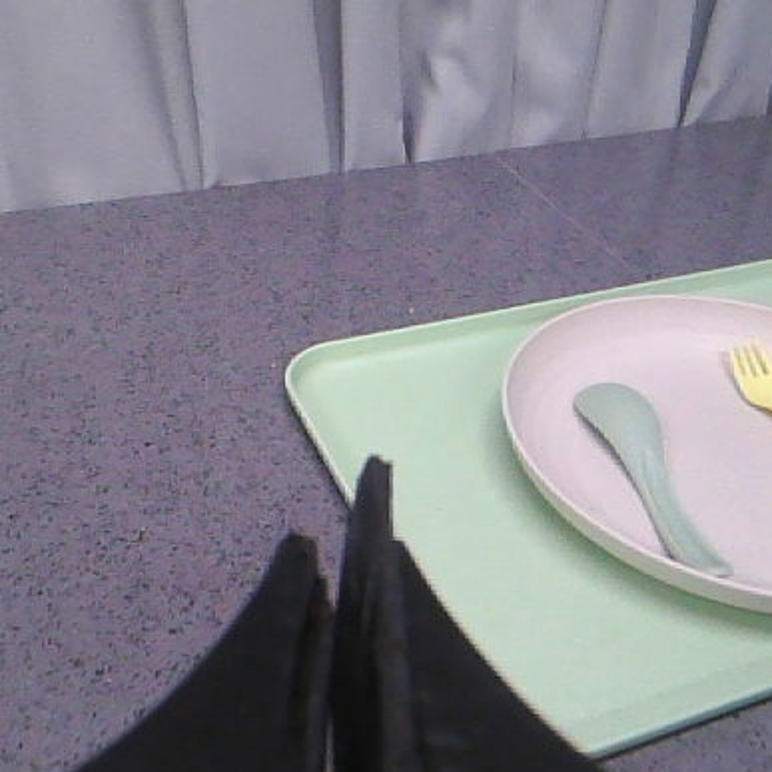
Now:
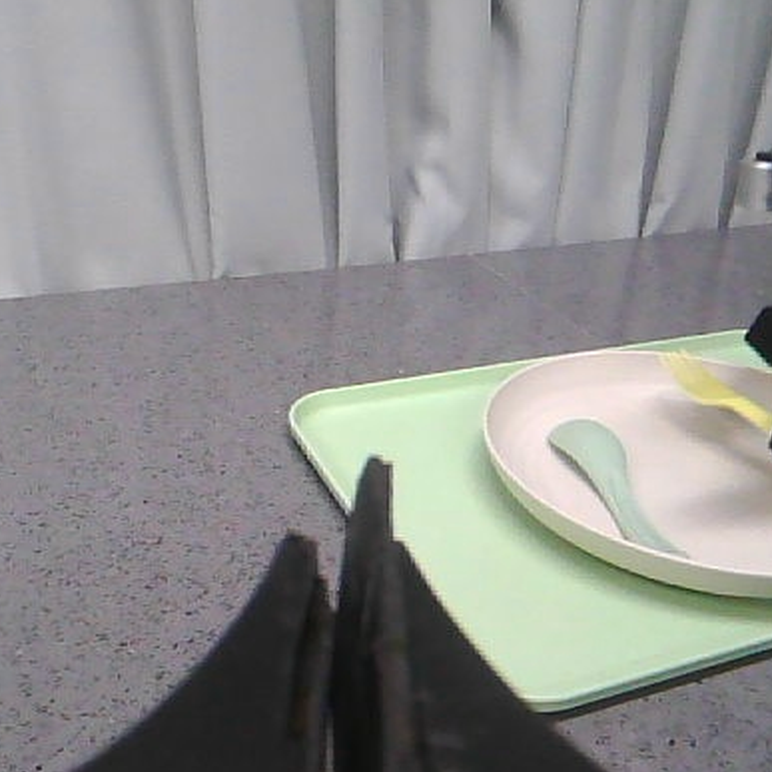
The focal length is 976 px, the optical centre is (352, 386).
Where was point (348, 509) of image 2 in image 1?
[348, 498]
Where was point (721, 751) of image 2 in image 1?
out of view
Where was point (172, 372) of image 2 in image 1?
[158, 312]
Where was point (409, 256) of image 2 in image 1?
[423, 156]
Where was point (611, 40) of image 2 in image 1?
out of view
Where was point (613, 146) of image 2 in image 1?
[653, 25]
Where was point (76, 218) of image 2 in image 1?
[48, 125]
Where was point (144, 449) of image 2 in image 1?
[126, 415]
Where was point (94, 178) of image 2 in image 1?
[65, 79]
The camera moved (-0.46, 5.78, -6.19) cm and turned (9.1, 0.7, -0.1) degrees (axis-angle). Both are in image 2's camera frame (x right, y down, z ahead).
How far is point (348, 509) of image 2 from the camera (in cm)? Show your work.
Same point in image 1: (348, 498)
Lens distortion: small
Corrected for the turn = (348, 498) rotated by (-9.1, -0.7, 0.1) degrees = (335, 659)
Disparity in y = 659 − 509 = 150 px
Pixels from centre = 659 − 386 = 273 px
Depth = (focal length × move down − pixels from centre × move ahead) / disparity = (976 × 5.78 − 273 × (-6.19)) / 150 = (5641.28 − (-1689.87)) / 150 = 7331.15 / 150 = 48.9 cm
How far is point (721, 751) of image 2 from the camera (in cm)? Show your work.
Same point in image 1: out of view, so can't triangulate
Estimated depth ≈ 37.2 cm
